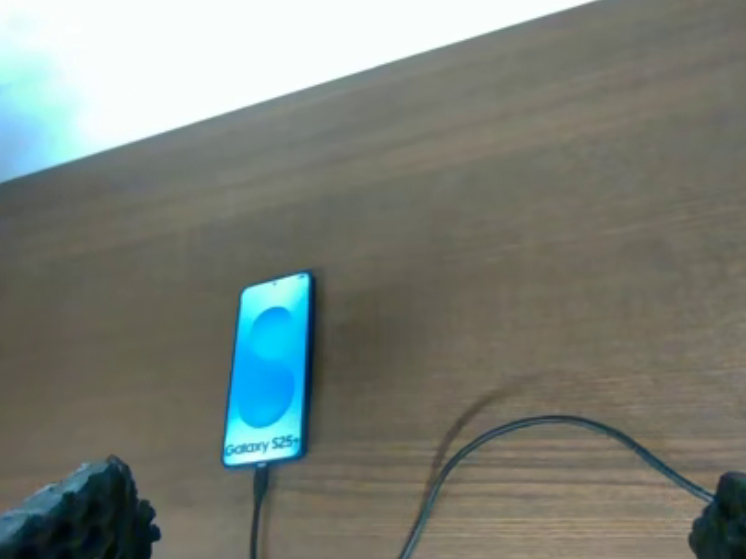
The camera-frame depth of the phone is 51.0 cm.
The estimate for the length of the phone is 15.5 cm.
